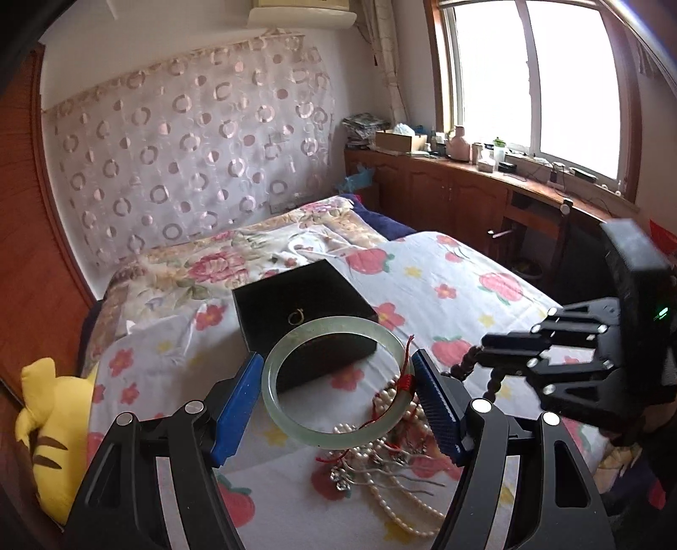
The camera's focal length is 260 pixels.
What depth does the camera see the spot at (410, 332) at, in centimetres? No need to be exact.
30 cm.
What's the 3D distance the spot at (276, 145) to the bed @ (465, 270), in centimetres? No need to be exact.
192 cm.
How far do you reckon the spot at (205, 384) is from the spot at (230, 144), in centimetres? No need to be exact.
193 cm.
